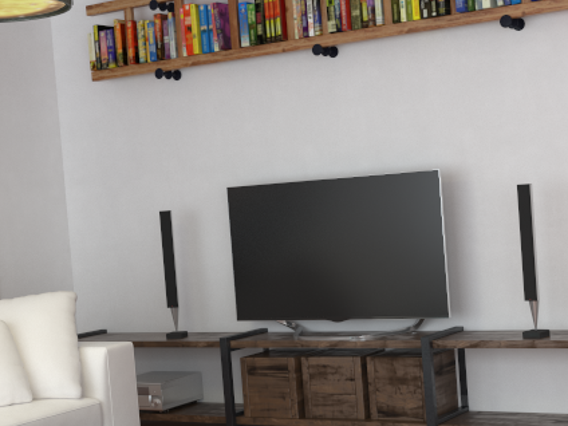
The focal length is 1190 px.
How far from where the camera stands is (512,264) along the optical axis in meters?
5.57

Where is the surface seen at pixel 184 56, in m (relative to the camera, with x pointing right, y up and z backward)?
(-0.53, 0.83, -6.39)

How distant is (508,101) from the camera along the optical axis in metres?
5.55

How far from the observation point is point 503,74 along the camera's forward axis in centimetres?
555

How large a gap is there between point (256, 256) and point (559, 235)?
5.19 ft

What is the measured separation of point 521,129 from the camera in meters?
5.52

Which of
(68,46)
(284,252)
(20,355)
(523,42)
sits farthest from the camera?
(68,46)

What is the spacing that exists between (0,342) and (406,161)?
213 centimetres

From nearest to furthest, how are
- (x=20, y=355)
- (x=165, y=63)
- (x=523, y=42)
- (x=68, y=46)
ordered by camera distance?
(x=20, y=355)
(x=523, y=42)
(x=165, y=63)
(x=68, y=46)

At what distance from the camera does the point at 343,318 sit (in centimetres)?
587

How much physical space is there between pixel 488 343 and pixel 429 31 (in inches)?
59.2

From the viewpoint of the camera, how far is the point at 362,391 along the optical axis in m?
5.72

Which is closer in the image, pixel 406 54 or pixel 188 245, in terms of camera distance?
pixel 406 54

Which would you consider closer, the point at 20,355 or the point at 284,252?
the point at 20,355

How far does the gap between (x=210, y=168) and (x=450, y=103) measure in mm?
1469

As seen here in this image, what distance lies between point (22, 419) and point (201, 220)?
2.04m

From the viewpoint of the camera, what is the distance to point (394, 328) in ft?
19.5

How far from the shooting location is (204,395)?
662cm

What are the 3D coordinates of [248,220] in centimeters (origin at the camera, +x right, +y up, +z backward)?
(-18, -4, -616)

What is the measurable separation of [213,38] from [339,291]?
150 centimetres

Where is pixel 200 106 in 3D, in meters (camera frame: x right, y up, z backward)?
(-0.45, 0.58, -6.53)

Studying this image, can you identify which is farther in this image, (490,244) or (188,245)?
(188,245)

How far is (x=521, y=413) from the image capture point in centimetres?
555
